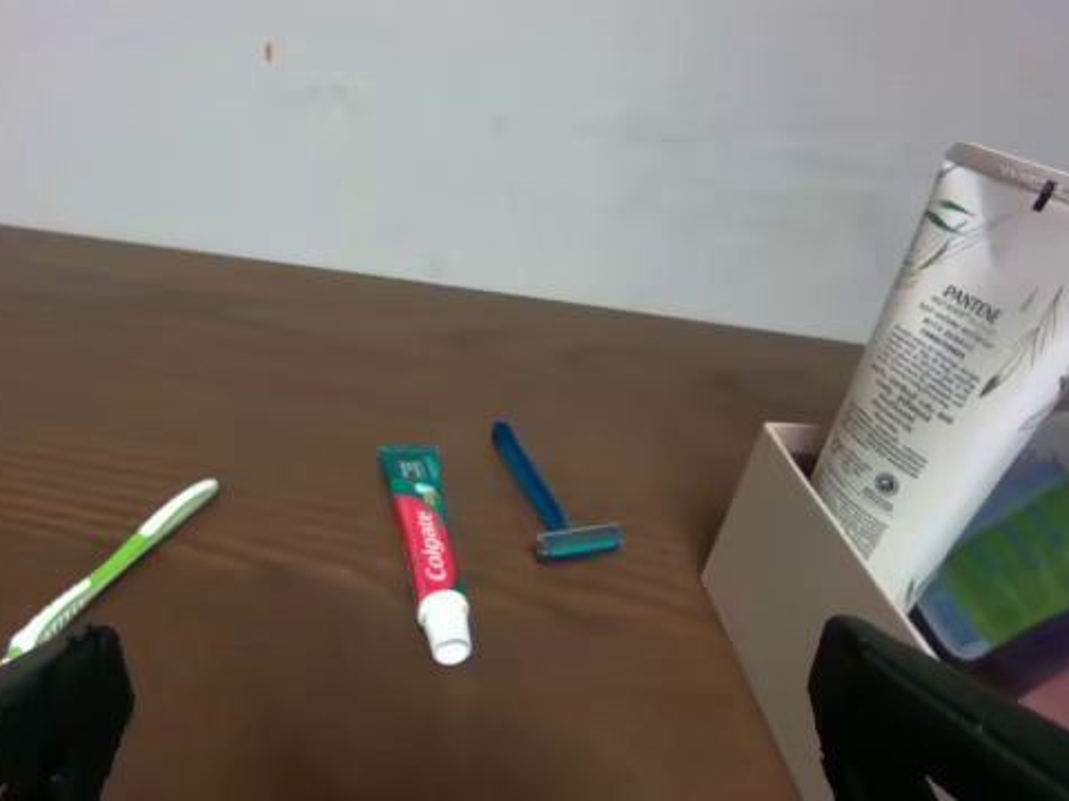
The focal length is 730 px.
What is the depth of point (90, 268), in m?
0.582
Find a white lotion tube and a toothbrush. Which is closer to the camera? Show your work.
White lotion tube: at (1030, 270), depth ≈ 20.8 cm
Toothbrush: at (188, 501), depth ≈ 34.9 cm
Depths: 20.8 < 34.9
Answer: white lotion tube
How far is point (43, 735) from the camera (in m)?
0.077
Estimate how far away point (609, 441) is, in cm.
44.8
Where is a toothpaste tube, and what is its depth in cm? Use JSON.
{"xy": [406, 459], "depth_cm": 39.3}
